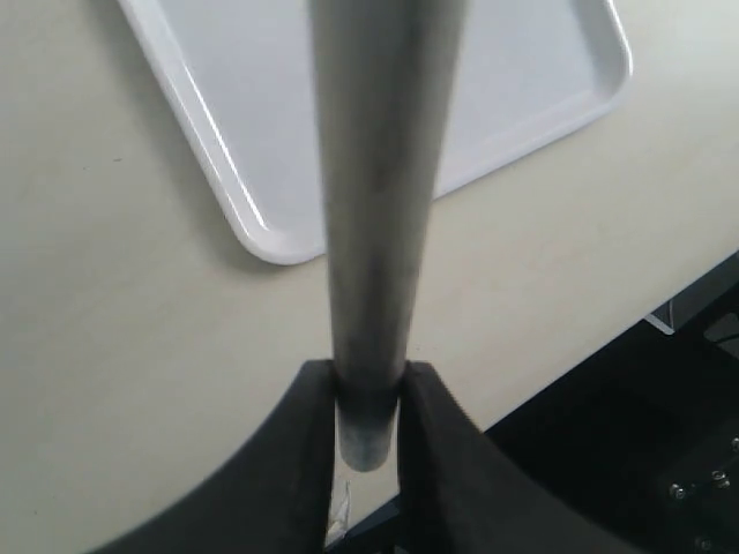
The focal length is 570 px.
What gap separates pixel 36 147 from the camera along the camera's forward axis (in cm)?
29.9

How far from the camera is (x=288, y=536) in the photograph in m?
0.060

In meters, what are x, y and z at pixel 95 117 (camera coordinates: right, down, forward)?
(-0.144, -0.071, 0.303)

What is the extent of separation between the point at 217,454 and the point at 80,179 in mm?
168

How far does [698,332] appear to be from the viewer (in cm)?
51.7

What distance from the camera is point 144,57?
30.6cm

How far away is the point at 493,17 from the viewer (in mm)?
341

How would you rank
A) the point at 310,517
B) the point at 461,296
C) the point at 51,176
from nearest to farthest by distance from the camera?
1. the point at 310,517
2. the point at 51,176
3. the point at 461,296

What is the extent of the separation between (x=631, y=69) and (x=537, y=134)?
70 millimetres

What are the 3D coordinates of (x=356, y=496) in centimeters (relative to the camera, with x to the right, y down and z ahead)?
(-0.6, 14.5, 33.9)

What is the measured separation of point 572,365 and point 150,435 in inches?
10.06

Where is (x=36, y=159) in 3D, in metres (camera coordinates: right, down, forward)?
(-0.172, -0.048, 0.299)

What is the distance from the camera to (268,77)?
0.318 meters

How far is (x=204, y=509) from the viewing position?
6.6cm

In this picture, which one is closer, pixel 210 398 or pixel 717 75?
pixel 210 398

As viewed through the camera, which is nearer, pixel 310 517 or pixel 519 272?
pixel 310 517

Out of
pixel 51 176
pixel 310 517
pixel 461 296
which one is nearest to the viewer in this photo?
pixel 310 517

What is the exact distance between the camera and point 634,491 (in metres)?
0.373

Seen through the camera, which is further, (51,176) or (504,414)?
(504,414)

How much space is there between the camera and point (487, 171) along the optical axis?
1.112ft

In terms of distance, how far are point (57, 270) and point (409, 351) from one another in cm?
19.9

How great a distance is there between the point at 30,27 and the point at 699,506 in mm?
465

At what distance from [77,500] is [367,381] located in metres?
0.284
